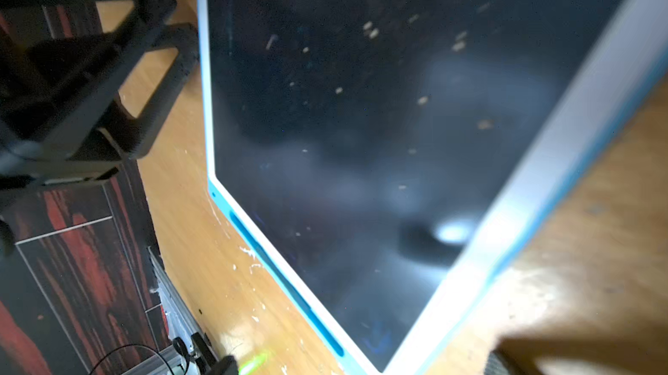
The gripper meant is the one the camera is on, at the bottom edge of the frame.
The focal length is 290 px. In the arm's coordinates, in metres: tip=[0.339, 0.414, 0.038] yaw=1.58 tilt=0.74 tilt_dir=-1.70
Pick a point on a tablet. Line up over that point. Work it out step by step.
Tablet: pixel (420, 91)
Spot straight below the gripper: (399, 324)
Error right in the picture ≈ 0.004 m
Error up in the picture ≈ 0.080 m
Picture right, in the arm's axes = (cos(yaw), sin(yaw)) = (cos(1.58), sin(1.58)) = (-0.009, 1.000)
Picture up, in the arm's axes = (-sin(yaw), cos(yaw)) = (-1.000, -0.009)
Move = error right × picture right + error up × picture up = 0.004 × (-0.009, 1.000) + 0.080 × (-1.000, -0.009) = (-0.080, 0.003) m
Target = tip + move = (0.339, 0.414) + (-0.080, 0.003) = (0.259, 0.417) m
Distance to move = √((-0.080)² + 0.003²) = 0.080 m
Lined up before moving (within 0.02 m)? 0.080 ≥ 0.02, so no
